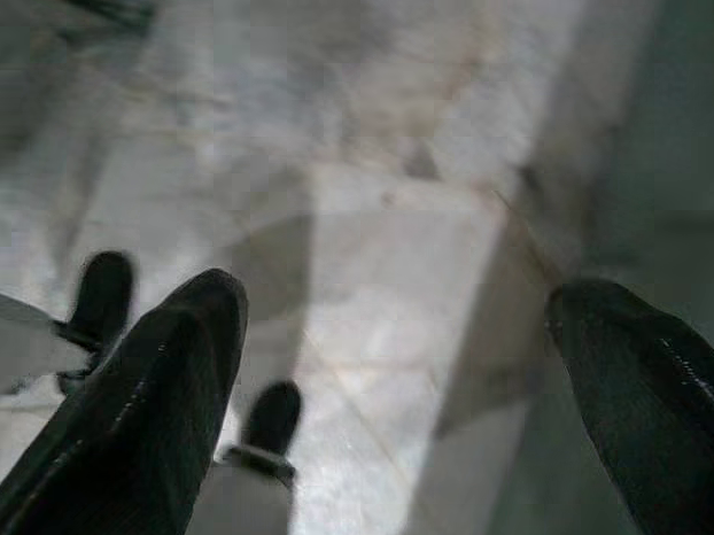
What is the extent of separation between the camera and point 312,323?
67.0cm

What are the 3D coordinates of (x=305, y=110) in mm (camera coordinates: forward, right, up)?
(687, -76, 232)

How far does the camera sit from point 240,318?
9.8cm

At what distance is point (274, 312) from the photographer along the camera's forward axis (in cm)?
66.6

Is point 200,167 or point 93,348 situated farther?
point 200,167

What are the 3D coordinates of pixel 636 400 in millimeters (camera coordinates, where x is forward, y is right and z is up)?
(73, 44, -21)

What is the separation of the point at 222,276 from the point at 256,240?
0.579 m

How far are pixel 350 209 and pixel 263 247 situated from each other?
5.42 inches

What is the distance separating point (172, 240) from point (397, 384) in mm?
380

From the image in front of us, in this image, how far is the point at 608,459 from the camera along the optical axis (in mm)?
84

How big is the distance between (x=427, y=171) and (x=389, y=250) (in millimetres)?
134

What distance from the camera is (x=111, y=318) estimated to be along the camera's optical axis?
1.984 ft

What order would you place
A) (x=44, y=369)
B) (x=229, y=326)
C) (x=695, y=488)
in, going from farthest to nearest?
(x=44, y=369) → (x=229, y=326) → (x=695, y=488)

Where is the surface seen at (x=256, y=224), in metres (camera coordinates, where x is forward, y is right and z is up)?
(0.671, -0.145, 0.062)

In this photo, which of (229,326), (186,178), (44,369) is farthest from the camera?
(186,178)

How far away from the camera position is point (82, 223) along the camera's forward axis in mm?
648

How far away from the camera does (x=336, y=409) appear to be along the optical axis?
665mm

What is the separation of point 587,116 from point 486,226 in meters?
0.296

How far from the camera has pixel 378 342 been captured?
67.8cm

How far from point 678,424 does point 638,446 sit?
12 millimetres

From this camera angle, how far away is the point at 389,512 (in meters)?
0.663

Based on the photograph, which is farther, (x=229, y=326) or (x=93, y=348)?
(x=93, y=348)
